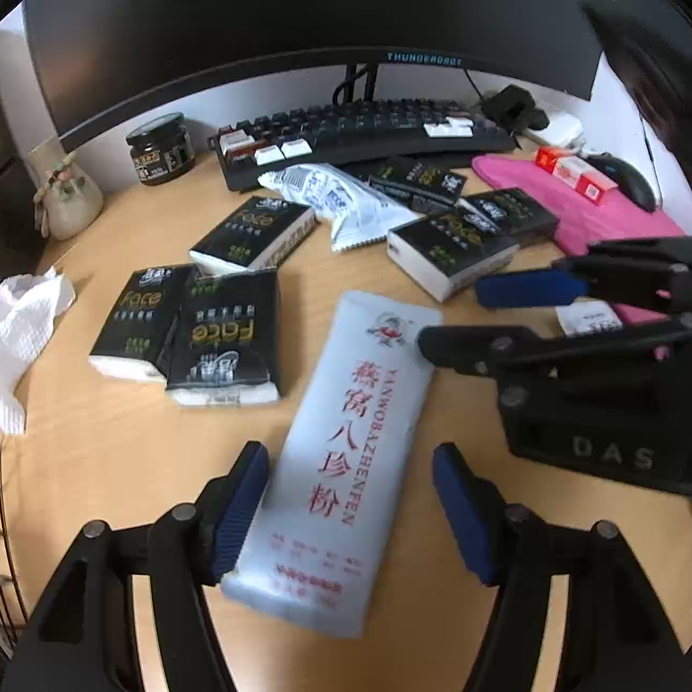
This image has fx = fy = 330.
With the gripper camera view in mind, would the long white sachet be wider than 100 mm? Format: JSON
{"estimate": false}
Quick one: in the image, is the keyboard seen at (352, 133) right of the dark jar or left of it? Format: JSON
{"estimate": "right"}
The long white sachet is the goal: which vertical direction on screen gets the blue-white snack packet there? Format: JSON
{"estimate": "down"}
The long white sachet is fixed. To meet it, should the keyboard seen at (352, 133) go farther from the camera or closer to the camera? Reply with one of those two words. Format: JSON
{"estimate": "closer"}
